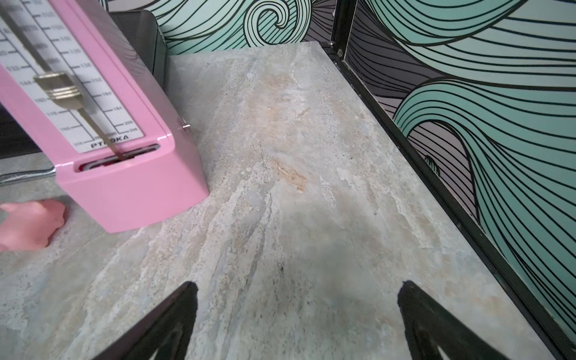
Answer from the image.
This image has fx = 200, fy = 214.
In the left-right direction, how far is the pink metronome @ column 82, row 95 from the fingers?
A) 14.0 centimeters right
B) 14.0 centimeters left
B)

If the hand keeps moving straight where it points, how far until the fingertips are level with the pink metronome @ column 82, row 95?
A) 7.8 centimeters
B) 4.0 centimeters
A)

